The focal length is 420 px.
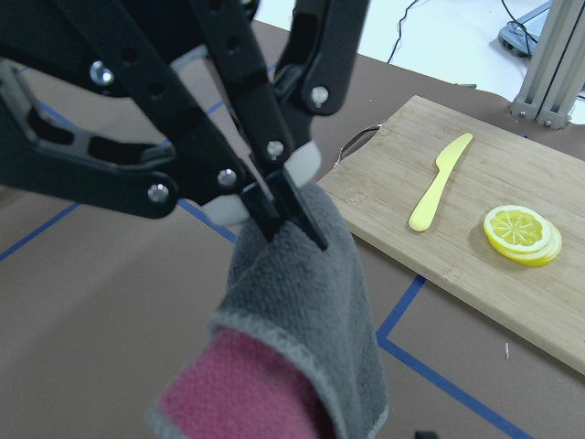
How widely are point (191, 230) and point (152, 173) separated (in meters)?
0.380

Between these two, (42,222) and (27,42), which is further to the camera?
(42,222)

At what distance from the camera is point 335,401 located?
0.139 metres

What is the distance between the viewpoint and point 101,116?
2.174 ft

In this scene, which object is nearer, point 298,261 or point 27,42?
point 27,42

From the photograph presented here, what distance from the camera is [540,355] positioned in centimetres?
36.7

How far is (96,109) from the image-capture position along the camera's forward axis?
2.221 feet

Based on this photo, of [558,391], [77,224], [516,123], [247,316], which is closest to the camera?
[247,316]

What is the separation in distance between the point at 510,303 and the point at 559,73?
30.0 cm

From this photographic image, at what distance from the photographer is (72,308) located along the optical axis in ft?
1.456

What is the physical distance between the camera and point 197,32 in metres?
0.117

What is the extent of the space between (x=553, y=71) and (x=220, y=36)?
1.729 feet

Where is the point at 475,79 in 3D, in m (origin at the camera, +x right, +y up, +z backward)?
(0.343, 0.262, -0.796)

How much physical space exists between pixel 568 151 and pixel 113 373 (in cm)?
56.7

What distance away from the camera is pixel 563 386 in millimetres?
349

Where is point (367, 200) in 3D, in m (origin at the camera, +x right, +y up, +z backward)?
(0.085, 0.020, -0.481)

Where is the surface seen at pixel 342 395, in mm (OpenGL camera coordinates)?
(16, -60, -142)

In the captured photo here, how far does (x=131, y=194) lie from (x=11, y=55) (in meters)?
0.046

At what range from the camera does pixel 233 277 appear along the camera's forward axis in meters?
0.173

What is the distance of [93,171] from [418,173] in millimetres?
434

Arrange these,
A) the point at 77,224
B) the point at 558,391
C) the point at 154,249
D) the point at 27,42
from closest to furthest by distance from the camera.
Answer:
1. the point at 27,42
2. the point at 558,391
3. the point at 154,249
4. the point at 77,224

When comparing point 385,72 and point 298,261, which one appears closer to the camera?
point 298,261

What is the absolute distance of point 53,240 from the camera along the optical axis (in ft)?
1.664
